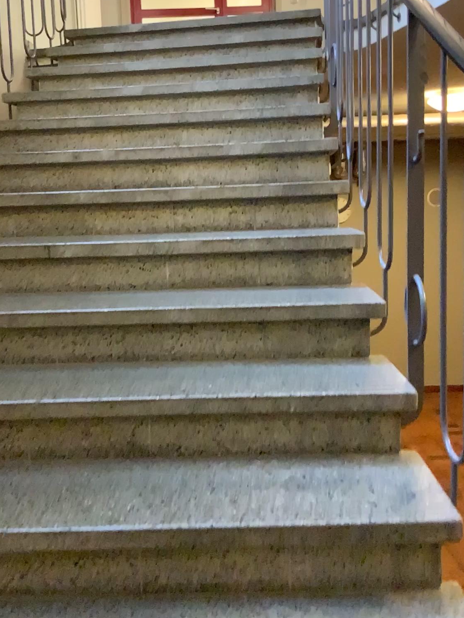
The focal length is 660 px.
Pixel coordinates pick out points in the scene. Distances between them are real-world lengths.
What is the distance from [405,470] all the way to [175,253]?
1.02 meters

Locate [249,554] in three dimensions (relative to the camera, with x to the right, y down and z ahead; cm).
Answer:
(4, 50, 138)

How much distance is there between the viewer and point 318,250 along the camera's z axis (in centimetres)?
215

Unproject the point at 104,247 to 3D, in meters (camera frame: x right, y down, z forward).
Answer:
(-0.44, -0.21, 2.23)

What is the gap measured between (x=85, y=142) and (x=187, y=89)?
72 cm

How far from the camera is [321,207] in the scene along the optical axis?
2.37 m

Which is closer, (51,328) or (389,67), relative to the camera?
(389,67)

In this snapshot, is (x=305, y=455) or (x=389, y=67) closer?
(x=305, y=455)

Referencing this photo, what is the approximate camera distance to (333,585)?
139cm

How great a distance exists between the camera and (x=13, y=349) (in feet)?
6.22

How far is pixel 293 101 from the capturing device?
3081mm

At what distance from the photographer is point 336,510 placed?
1.37 metres

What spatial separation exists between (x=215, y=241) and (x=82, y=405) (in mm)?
767

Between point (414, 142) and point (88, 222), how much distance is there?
1.30 m

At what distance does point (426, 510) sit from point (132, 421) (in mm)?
704

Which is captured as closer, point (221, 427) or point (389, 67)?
point (221, 427)

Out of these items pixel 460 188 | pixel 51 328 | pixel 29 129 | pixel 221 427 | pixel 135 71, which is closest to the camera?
pixel 460 188

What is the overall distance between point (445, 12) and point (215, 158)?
148cm

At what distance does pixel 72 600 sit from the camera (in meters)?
1.38

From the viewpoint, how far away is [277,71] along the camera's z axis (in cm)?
337

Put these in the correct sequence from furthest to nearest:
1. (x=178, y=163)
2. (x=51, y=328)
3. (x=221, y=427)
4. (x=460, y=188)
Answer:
(x=178, y=163) > (x=51, y=328) > (x=221, y=427) > (x=460, y=188)

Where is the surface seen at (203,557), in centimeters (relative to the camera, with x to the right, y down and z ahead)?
(-6, 51, 138)

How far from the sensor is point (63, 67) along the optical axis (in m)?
3.61
